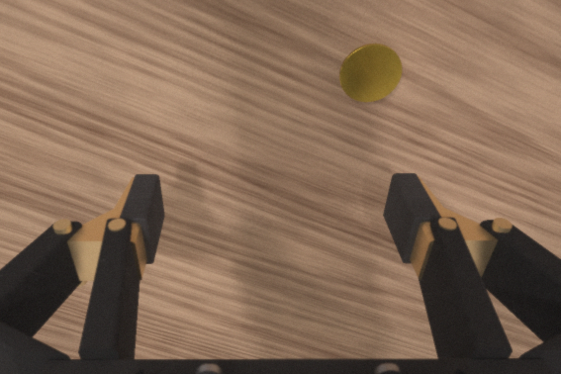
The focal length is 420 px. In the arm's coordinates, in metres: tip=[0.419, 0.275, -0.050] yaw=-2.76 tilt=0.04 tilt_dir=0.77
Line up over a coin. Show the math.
Coin: pixel (370, 72)
Spot straight below the gripper: (272, 126)
Error right in the picture ≈ 0.037 m
Error up in the picture ≈ 0.026 m
Picture right, in the arm's axes = (cos(yaw), sin(yaw)) = (cos(-2.76), sin(-2.76)) = (-0.928, -0.372)
Picture up, in the arm's axes = (-sin(yaw), cos(yaw)) = (0.372, -0.928)
Move = error right · picture right + error up · picture up = 0.037 · (-0.928, -0.372) + 0.026 · (0.372, -0.928) = (-0.025, -0.038) m
New position = tip + move = (0.419, 0.275) + (-0.025, -0.038) = (0.394, 0.237) m
Distance to move = √((-0.025)² + (-0.038)²) = 0.045 m
Lined up already (within 0.02 m)? 0.045 ≥ 0.02, so no
